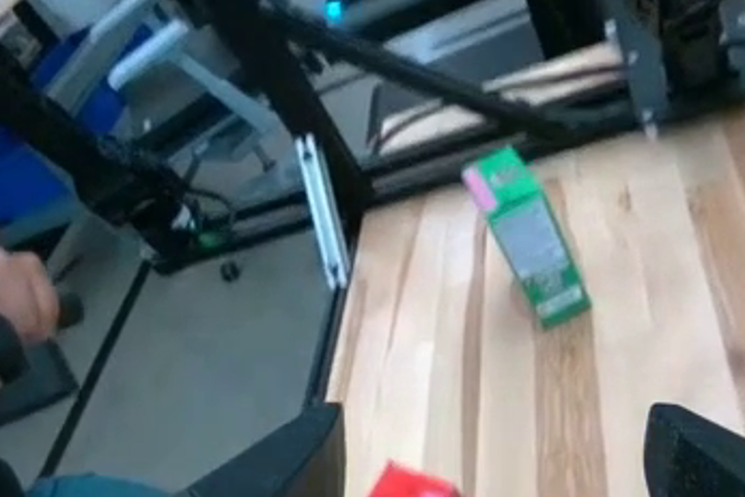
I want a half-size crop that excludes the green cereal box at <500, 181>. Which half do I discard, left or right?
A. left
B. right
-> B.
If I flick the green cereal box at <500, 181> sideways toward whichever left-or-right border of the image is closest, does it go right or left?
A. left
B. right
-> B.
